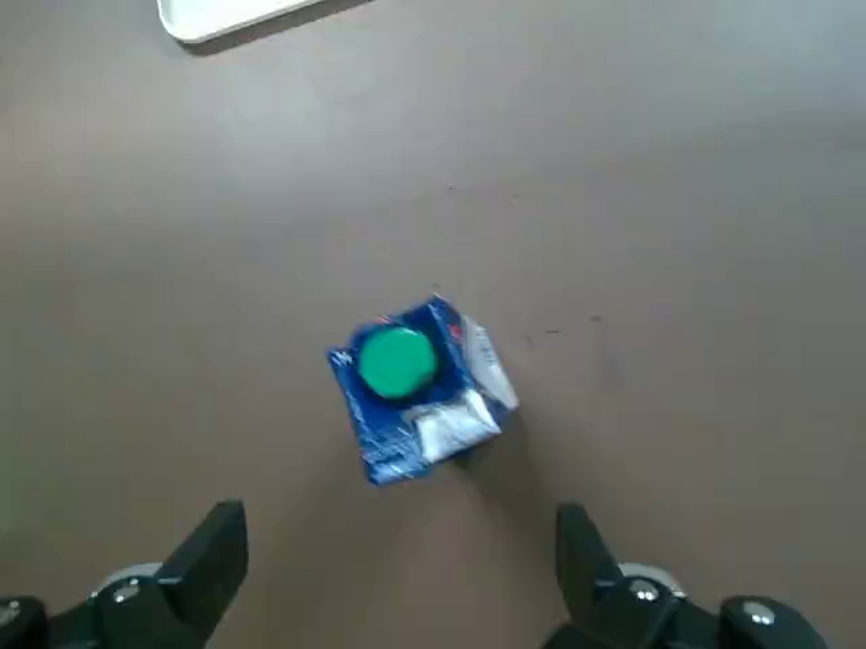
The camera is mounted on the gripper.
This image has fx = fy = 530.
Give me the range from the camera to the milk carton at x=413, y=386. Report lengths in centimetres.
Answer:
24.2
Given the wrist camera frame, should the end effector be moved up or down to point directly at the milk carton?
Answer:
up
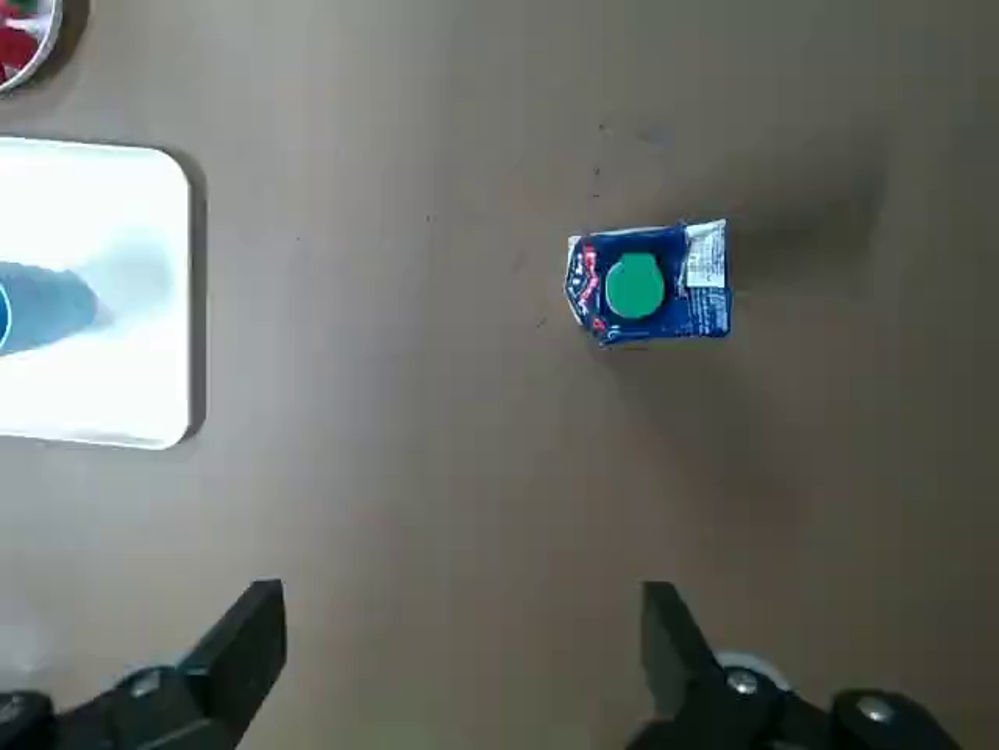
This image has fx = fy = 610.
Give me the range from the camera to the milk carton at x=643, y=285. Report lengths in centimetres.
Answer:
33.6
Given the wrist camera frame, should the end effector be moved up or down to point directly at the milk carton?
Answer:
up
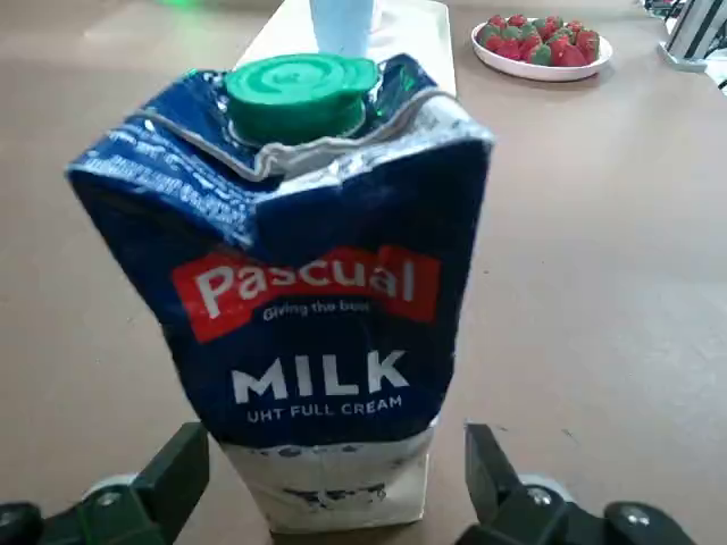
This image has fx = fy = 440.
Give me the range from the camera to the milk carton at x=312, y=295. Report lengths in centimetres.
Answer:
9.6
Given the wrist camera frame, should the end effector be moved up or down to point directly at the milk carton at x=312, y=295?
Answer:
up
